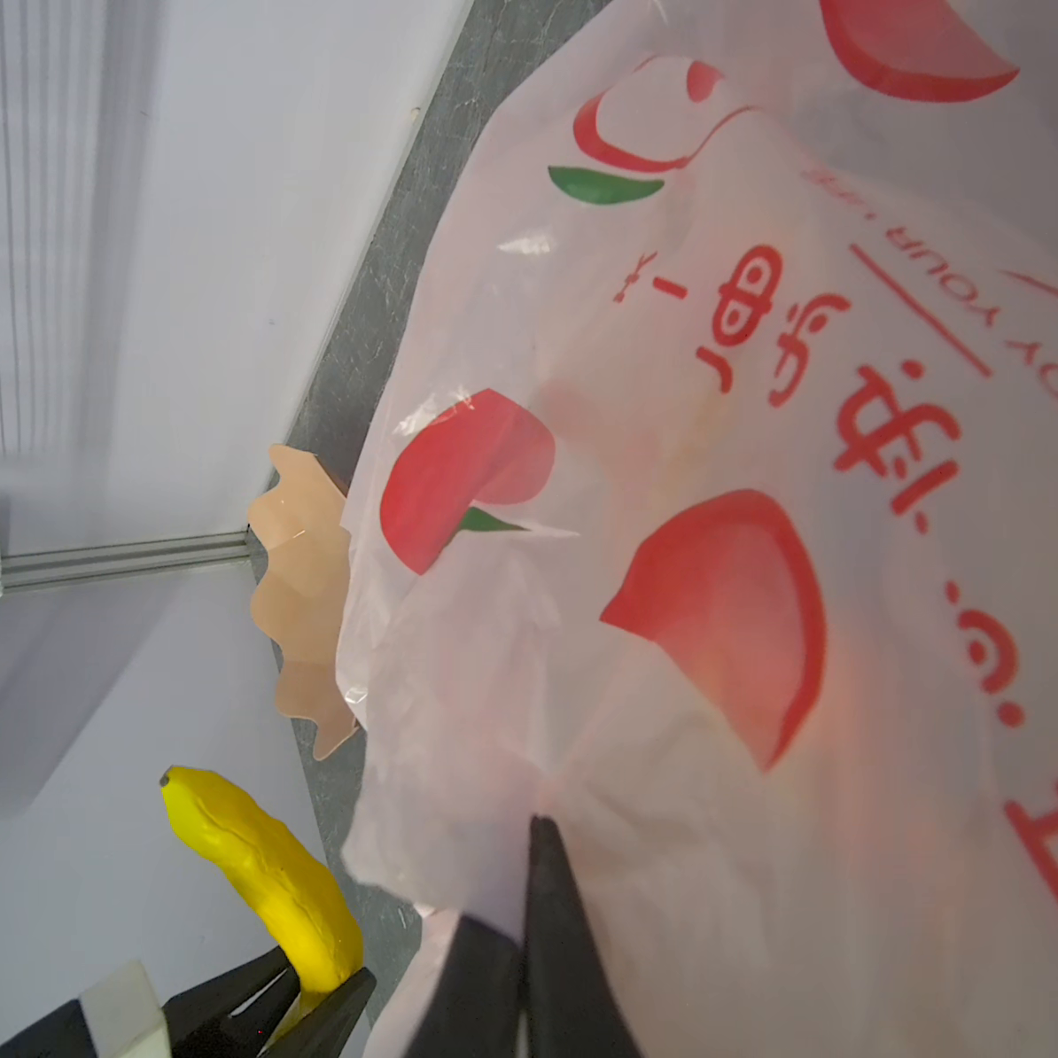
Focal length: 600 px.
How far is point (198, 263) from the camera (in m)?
0.499
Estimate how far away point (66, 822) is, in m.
0.651
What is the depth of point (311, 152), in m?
0.458
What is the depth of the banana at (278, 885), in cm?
28.0
